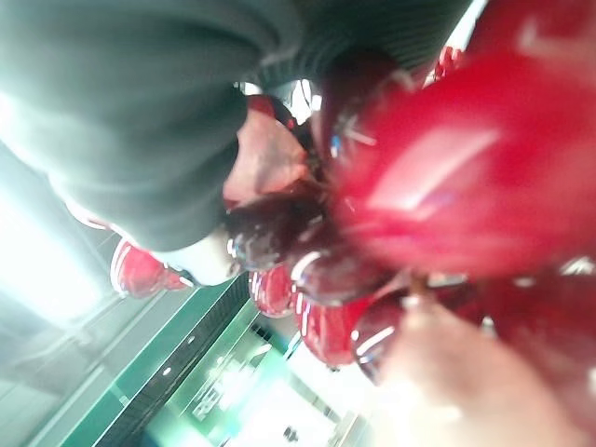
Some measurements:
Operator: Ranking the spot at [142, 219] and the spot at [155, 80] by distance from the camera, which comes out farther? Use a full sentence.
Robot: Of the spot at [142, 219] and the spot at [155, 80], the one with the larger depth is the spot at [142, 219].
Operator: Say the depth of the spot at [428, 92]. No need to be exact. Use a full sentence.
Robot: The spot at [428, 92] is at a depth of 2 inches.
Operator: What's the camera depth reading for the spot at [496, 381]? No need to be exact. Use a full sentence.
Robot: The distance from the camera to the spot at [496, 381] is 2 inches.
Operator: Is the spot at [404, 409] less than 6 inches out from the lens? Write 1 for yes and 0 for no.
Robot: 1
Operator: Camera-to-spot at [512, 177] range? No need to be exact. Use a full sentence.
Robot: From the lens, the spot at [512, 177] is about 2 inches away.
Operator: Roughly how far is the spot at [512, 177] from the spot at [428, 92] in the actual scene? No need to be exact. Use a full sentence.
Robot: The distance separating the spot at [512, 177] and the spot at [428, 92] is roughly 1 inch.
